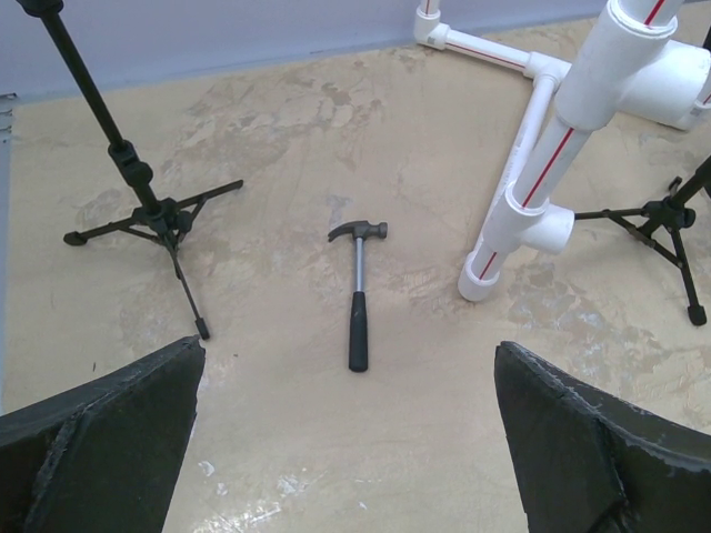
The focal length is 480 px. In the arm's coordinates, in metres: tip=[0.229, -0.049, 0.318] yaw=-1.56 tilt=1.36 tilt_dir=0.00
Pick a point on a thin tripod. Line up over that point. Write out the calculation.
Thin tripod: at (160, 215)
Going straight down, the gripper lands at: (345, 475)
Offset right in the picture ≈ -0.178 m
Offset up in the picture ≈ 0.211 m
Picture right, in the arm's axes = (cos(yaw), sin(yaw)) = (cos(-1.56), sin(-1.56)) = (0.011, -1.000)
Picture up, in the arm's axes = (-sin(yaw), cos(yaw)) = (1.000, 0.011)
Move = offset right × picture right + offset up × picture up = -0.178 × (0.011, -1.000) + 0.211 × (1.000, 0.011) = (0.209, 0.180) m
Goal = tip + move = (0.229, -0.049) + (0.209, 0.180) = (0.438, 0.131) m
Length of the move = √(0.209² + 0.180²) = 0.276 m
Lined up already (within 0.02 m)? 0.276 ≥ 0.02, so no
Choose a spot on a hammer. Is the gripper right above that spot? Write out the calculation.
Hammer: at (362, 230)
Going straight down, the gripper lands at: (345, 475)
Offset right in the picture ≈ 0.012 m
Offset up in the picture ≈ 0.245 m
Picture right, in the arm's axes = (cos(yaw), sin(yaw)) = (cos(-1.56), sin(-1.56)) = (0.011, -1.000)
Picture up, in the arm's axes = (-sin(yaw), cos(yaw)) = (1.000, 0.011)
Move = offset right × picture right + offset up × picture up = 0.012 × (0.011, -1.000) + 0.245 × (1.000, 0.011) = (0.245, -0.009) m
Goal = tip + move = (0.229, -0.049) + (0.245, -0.009) = (0.474, -0.058) m
Length of the move = √(0.245² + (-0.009)²) = 0.245 m
Lined up (within 0.02 m)? 0.245 ≥ 0.02, so no
